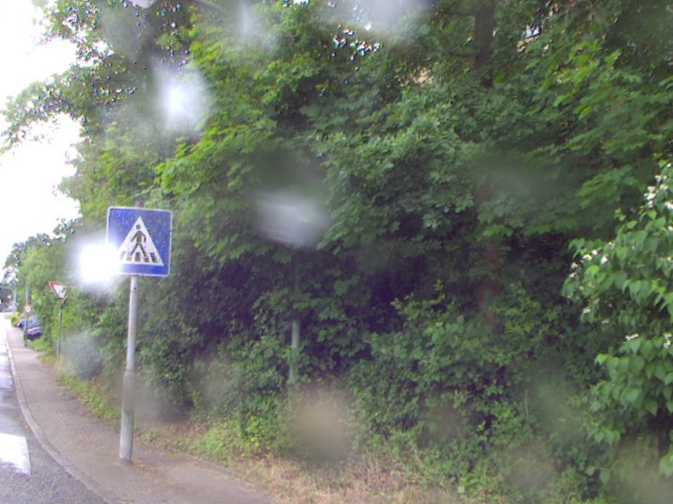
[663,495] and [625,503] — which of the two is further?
[625,503]

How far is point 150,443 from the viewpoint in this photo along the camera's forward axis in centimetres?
1237

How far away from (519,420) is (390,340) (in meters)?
1.87

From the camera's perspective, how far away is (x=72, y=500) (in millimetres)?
7989

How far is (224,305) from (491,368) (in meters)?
4.67

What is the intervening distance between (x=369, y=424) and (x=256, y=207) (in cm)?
276

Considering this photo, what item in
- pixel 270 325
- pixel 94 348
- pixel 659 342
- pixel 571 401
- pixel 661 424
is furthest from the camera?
pixel 94 348

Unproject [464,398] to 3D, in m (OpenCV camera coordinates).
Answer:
(1.26, 1.42, 8.67)

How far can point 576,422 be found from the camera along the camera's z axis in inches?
292

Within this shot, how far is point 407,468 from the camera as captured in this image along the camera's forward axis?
9224 mm

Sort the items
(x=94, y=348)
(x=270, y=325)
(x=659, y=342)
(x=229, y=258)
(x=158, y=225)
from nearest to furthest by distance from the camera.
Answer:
1. (x=659, y=342)
2. (x=229, y=258)
3. (x=158, y=225)
4. (x=270, y=325)
5. (x=94, y=348)

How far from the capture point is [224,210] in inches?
379

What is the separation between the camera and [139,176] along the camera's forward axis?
15.0 m

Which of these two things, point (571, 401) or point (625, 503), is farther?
point (571, 401)

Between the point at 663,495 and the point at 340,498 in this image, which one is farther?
the point at 340,498

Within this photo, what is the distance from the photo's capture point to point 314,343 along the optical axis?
1157 centimetres

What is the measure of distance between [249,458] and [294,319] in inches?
69.8

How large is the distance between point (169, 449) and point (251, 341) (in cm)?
191

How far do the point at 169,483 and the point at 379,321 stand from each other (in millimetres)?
3191

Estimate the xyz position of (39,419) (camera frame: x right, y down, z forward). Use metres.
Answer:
(-5.36, 2.87, 14.73)

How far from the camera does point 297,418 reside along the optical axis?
10.5 meters

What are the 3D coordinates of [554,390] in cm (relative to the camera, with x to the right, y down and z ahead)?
(209, 130, 850)

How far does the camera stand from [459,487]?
340 inches
